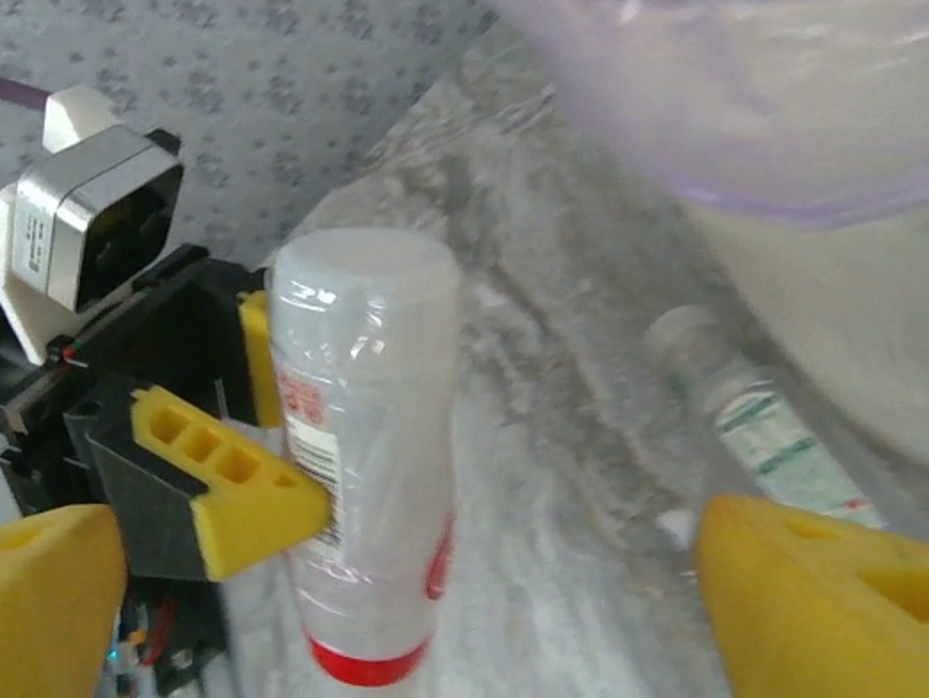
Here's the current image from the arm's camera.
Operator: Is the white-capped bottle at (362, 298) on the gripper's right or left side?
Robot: left
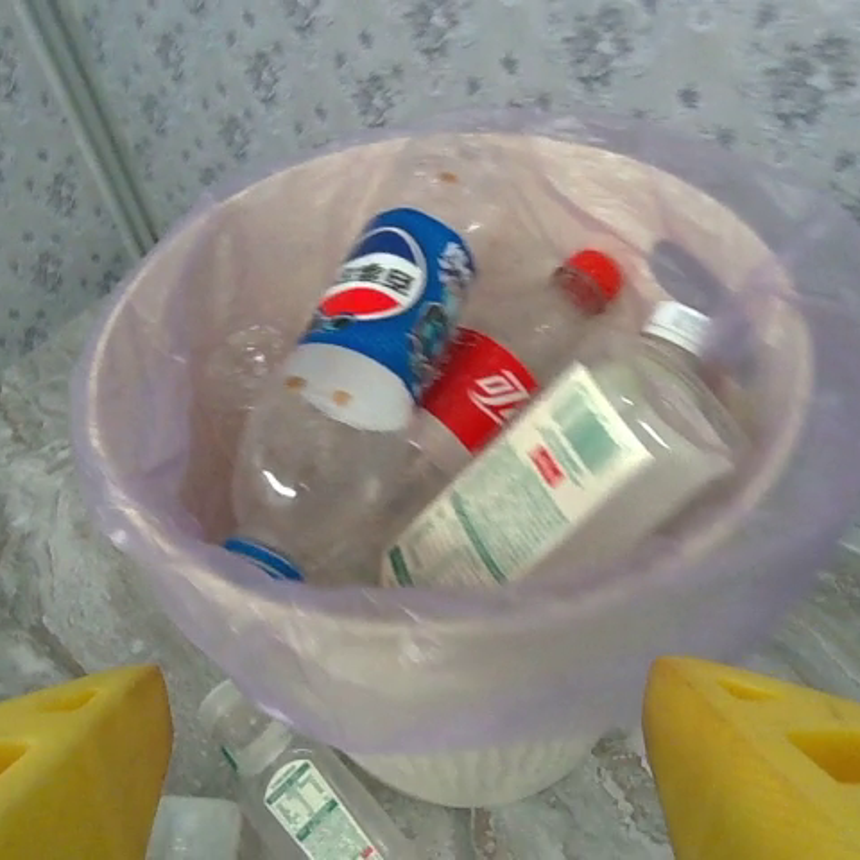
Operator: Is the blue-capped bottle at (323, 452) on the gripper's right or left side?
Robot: left
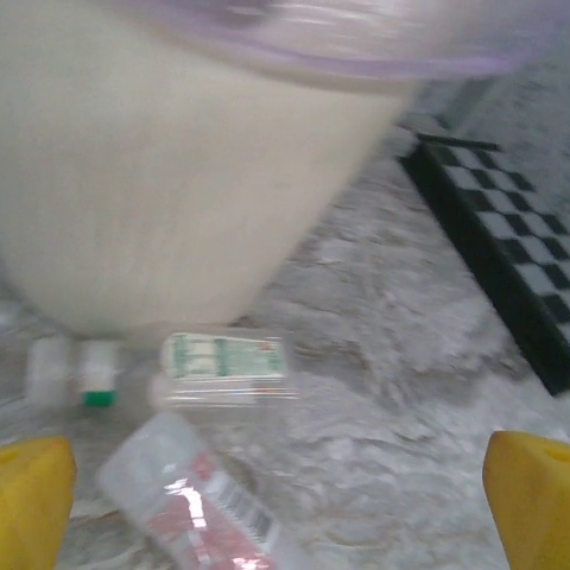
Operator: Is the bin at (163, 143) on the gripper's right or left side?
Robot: left
